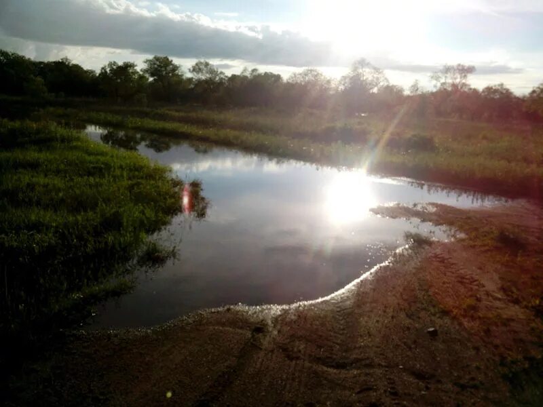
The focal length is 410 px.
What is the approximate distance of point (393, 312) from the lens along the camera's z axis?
5.76 metres

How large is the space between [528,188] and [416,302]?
414 inches

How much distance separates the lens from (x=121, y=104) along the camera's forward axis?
4638 centimetres

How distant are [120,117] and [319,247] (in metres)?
27.7

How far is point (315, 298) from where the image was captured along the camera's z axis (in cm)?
624

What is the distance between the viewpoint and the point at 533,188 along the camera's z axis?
14.0 metres

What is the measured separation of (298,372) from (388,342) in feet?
4.30

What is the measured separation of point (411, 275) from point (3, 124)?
18236 millimetres

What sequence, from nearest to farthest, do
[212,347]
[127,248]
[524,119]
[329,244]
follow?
[212,347]
[127,248]
[329,244]
[524,119]

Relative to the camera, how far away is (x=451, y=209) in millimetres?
11453

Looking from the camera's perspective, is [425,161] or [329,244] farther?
[425,161]

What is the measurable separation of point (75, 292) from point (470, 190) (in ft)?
42.8

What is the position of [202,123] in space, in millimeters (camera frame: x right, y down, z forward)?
(-5244, -6071, 31125)

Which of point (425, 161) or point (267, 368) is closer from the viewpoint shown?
point (267, 368)

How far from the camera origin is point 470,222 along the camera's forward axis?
10180 millimetres

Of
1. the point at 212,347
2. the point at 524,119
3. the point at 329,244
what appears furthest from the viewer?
the point at 524,119

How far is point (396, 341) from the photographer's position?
16.6ft

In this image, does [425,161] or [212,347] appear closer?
[212,347]

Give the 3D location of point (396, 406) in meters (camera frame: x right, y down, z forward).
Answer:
(1.22, 1.98, 3.97)

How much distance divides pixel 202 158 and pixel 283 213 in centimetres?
928

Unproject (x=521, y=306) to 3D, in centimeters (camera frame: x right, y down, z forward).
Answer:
(371, 153, 607)

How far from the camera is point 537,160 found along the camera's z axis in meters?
17.2

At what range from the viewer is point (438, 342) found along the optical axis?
5.06 metres
